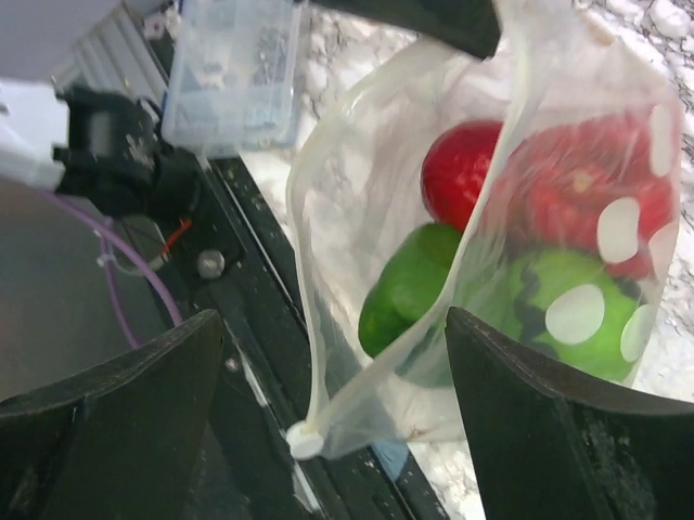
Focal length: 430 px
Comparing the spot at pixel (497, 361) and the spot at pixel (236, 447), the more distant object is the spot at pixel (236, 447).
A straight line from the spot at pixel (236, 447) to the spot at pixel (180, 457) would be 306 mm long.
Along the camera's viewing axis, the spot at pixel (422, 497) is 335 mm out.
